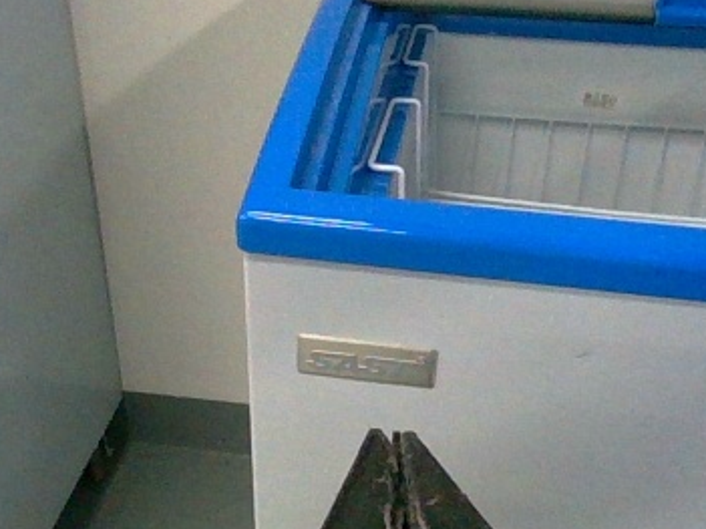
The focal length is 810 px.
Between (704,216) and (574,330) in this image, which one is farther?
(704,216)

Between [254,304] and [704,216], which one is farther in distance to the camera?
[704,216]

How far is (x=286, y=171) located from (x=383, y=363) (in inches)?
4.31

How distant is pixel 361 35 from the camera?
0.565 m

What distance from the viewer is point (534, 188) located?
36.54 inches

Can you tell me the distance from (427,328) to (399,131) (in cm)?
21.4

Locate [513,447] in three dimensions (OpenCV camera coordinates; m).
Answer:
(0.085, 0.098, 0.429)

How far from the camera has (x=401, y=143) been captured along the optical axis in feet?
1.841

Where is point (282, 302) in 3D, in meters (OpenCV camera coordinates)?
(-0.036, 0.019, 0.404)

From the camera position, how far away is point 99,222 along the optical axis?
1084mm

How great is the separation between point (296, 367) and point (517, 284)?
0.124m

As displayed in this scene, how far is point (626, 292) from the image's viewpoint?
0.370 meters

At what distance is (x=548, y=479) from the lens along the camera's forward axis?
1.431 ft

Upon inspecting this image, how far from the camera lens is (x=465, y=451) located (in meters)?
0.435

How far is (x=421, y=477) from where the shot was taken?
0.286 ft

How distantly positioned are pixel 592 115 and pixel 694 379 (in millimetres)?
543

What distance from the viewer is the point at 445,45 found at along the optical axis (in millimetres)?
851

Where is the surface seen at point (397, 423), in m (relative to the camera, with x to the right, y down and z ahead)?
(0.024, 0.086, 0.432)

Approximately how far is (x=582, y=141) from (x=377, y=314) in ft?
1.884

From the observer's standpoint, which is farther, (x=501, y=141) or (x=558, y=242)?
(x=501, y=141)

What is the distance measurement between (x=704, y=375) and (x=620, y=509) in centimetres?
9.7
